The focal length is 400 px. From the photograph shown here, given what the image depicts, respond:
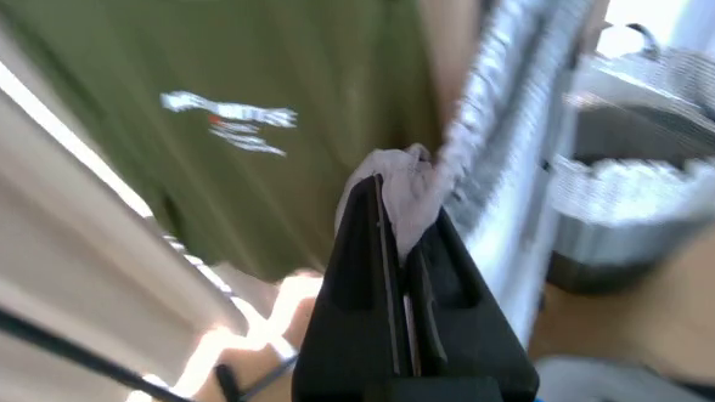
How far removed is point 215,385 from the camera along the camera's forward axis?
1050mm

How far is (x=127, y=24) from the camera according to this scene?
0.37 meters

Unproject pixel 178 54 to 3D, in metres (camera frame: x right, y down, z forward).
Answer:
(-0.172, -0.140, 0.378)

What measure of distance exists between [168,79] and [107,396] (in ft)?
3.11

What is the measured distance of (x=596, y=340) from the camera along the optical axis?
0.91 metres

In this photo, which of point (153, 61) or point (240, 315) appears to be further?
point (240, 315)

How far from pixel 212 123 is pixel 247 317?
0.75m

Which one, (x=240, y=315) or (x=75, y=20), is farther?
(x=240, y=315)

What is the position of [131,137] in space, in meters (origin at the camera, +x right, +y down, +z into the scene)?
(-0.312, -0.087, 0.543)

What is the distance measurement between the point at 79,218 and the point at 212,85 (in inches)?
18.45

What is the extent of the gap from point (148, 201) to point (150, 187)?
0.082 feet

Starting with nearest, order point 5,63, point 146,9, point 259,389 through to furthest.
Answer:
point 146,9
point 5,63
point 259,389

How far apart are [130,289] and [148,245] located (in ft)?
0.57

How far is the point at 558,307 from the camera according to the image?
95.4 cm

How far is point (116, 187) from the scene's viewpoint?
0.66m

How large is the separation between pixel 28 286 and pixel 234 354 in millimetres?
545

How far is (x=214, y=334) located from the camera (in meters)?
1.07

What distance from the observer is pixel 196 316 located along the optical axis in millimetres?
992

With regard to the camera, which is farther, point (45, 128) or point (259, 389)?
point (259, 389)

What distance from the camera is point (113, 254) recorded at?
77.4cm

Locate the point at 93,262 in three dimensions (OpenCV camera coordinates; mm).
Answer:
(-525, 123, 776)

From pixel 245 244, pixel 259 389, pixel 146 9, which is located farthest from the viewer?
pixel 259 389

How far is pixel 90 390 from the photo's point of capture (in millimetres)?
937
